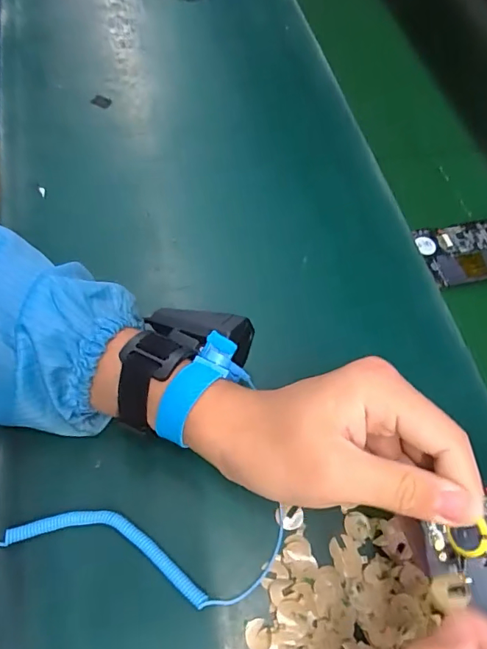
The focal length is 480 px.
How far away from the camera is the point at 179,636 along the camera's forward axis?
274mm

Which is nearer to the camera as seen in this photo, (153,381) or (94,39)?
(153,381)

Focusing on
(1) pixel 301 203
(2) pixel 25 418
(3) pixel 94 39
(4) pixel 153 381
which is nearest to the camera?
(4) pixel 153 381

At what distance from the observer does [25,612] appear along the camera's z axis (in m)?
0.271

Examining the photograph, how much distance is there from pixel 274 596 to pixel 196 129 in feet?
1.391

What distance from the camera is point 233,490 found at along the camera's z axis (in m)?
0.315

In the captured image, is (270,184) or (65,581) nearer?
(65,581)

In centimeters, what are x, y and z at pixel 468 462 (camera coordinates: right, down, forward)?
(10.3, 6.4, 21.9)

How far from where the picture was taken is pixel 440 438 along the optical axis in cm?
22.0

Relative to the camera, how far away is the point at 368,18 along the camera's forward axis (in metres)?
0.917

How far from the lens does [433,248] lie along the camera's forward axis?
0.447 metres

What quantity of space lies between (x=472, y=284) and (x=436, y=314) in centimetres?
5.9

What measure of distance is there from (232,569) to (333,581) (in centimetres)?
6.3

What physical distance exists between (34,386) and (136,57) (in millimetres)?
425

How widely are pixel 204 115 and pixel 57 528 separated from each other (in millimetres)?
411

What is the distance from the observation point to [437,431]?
0.220 metres

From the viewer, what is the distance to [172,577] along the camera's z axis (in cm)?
28.3

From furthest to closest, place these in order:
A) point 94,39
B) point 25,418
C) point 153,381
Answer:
point 94,39 → point 25,418 → point 153,381

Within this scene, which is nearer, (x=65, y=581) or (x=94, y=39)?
(x=65, y=581)

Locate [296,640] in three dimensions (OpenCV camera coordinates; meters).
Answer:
(0.031, 0.186, 0.271)

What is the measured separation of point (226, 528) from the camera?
30.4cm

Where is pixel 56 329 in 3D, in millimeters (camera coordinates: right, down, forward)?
(-109, 4, 273)

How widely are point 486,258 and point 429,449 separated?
0.925 ft
